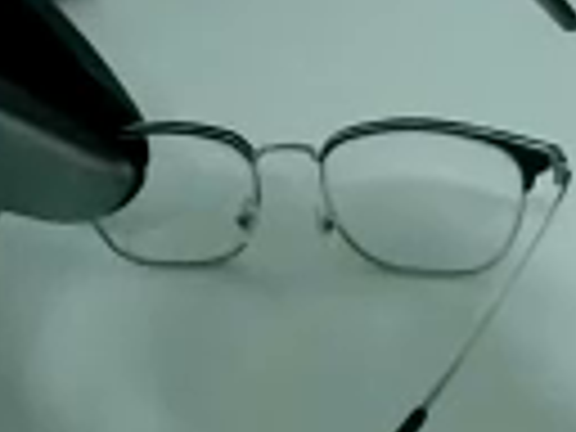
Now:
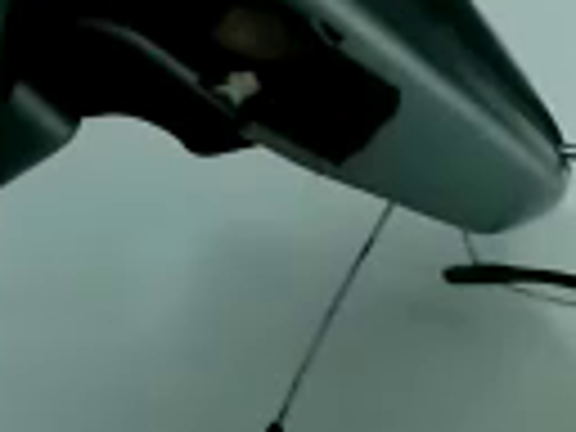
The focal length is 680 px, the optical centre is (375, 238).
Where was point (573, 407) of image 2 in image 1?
out of view
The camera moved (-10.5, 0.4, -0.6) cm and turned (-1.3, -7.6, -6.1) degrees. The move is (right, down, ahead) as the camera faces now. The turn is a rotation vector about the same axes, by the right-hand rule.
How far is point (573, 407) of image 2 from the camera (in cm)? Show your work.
Same point in image 1: out of view, so can't triangulate
Depth ~ 17.9 cm
